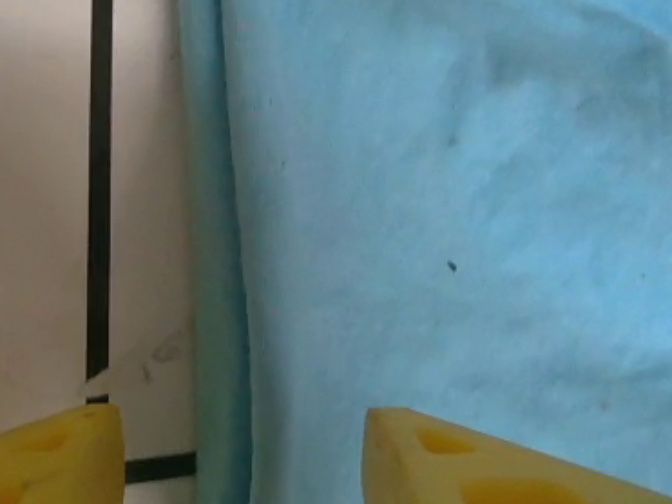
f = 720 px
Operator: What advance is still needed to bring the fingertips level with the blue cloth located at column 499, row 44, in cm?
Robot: Still 9cm.
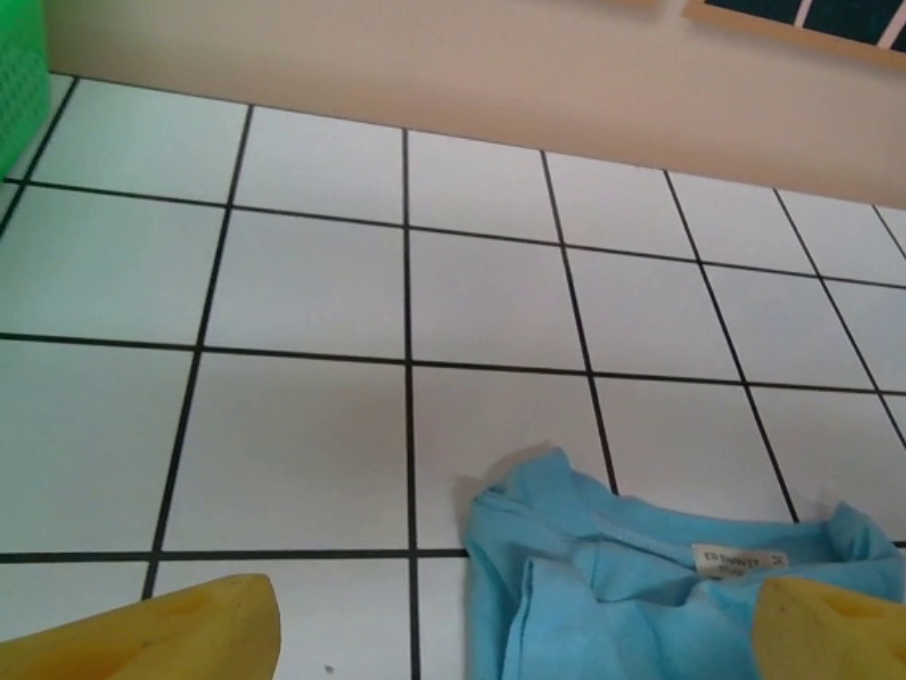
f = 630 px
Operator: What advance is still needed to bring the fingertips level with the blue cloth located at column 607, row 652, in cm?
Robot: Still 10cm.
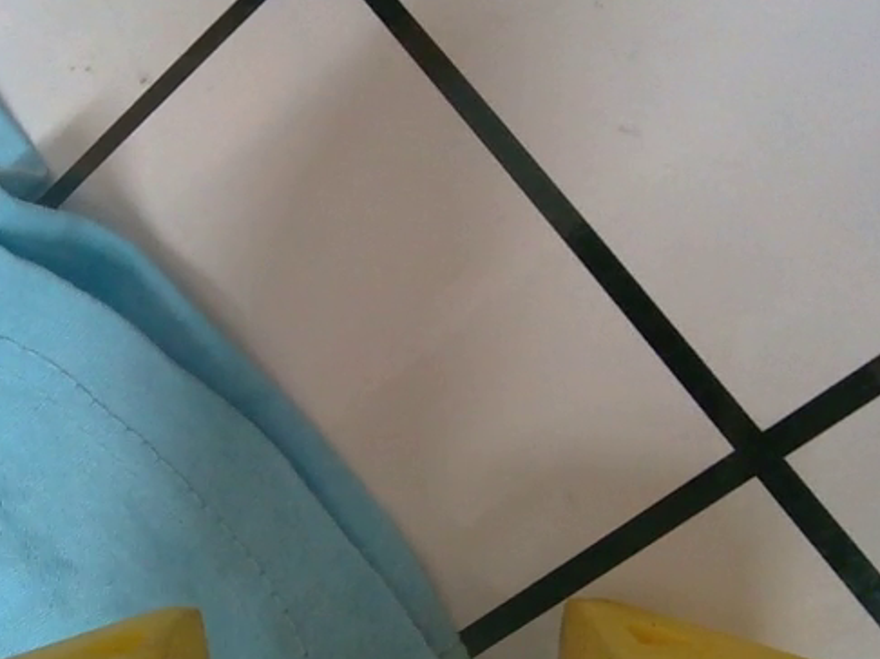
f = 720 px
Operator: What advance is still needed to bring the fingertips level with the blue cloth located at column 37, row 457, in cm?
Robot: Still 3cm.
